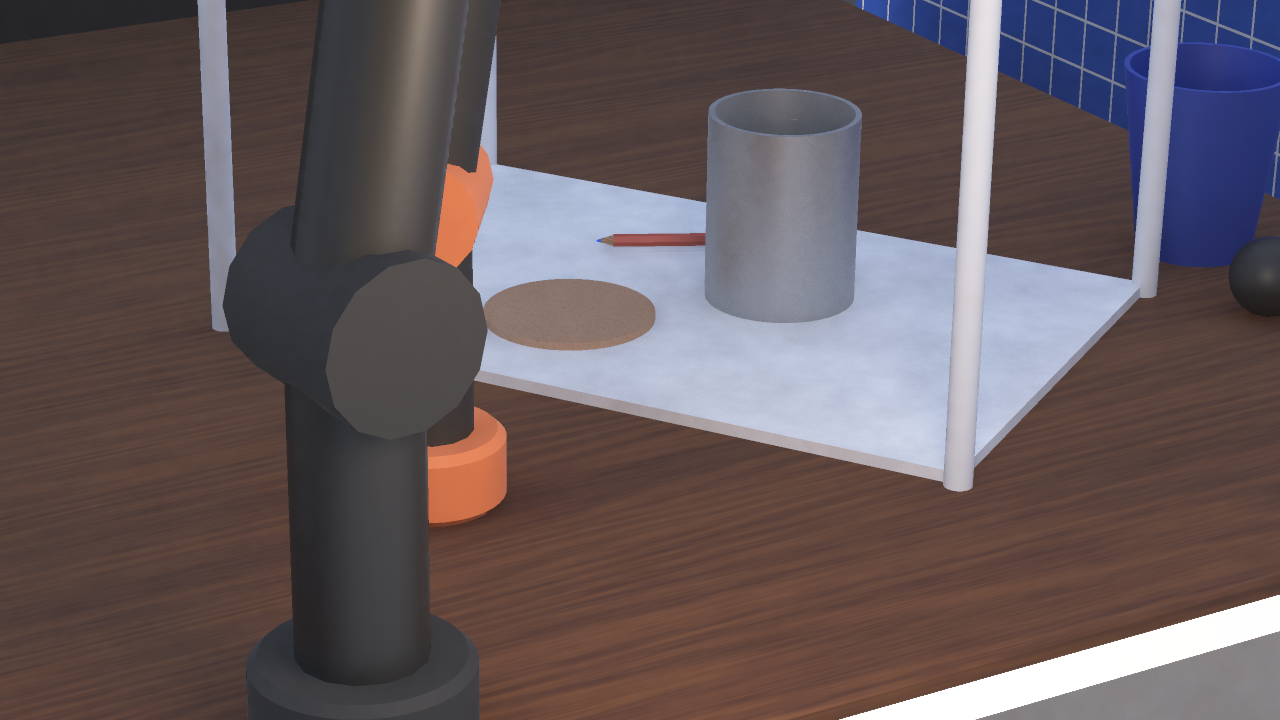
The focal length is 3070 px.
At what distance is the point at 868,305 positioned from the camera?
162.5cm

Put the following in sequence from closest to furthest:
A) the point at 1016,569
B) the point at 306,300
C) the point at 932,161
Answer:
the point at 306,300, the point at 1016,569, the point at 932,161

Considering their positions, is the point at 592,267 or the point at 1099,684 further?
the point at 592,267

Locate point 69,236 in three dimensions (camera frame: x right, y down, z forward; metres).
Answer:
(-0.320, -0.069, 1.723)

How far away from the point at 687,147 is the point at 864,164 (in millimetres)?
110

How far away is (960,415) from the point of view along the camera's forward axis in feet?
4.640

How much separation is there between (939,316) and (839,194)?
0.087m

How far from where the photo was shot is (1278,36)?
199.3 cm

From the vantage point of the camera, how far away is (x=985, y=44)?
1.345m

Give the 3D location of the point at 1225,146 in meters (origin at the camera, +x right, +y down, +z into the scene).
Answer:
(0.317, -0.116, 1.663)

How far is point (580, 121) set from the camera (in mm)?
1921

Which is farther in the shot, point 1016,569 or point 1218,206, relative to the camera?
point 1218,206

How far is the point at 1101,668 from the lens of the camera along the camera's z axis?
3.231ft

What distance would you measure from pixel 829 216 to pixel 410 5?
53.1cm

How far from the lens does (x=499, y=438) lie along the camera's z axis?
1.397m

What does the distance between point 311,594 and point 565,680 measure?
0.442ft

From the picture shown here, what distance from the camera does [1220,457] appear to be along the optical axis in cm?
146.8
